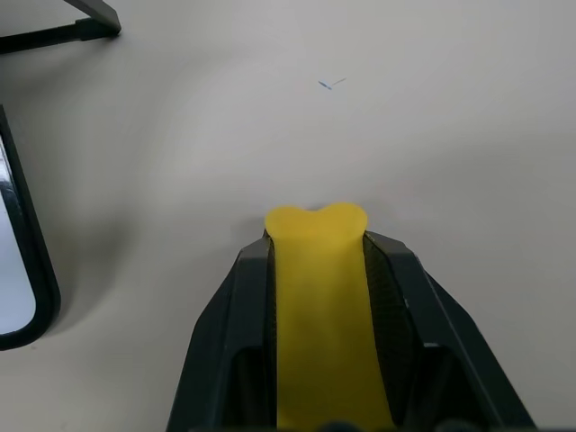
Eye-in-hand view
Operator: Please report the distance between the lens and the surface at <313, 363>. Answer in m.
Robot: 0.081 m, roughly.
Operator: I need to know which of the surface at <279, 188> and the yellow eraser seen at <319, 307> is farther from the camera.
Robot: The surface at <279, 188> is the farther one.
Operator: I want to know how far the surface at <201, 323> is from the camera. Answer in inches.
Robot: The camera is 2.6 in from the surface at <201, 323>.
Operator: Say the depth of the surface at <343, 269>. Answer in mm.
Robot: Approximately 91 mm.
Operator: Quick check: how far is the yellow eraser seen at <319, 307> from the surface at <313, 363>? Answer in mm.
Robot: Estimated: 13 mm.
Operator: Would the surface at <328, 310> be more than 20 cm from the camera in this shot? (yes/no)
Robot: No
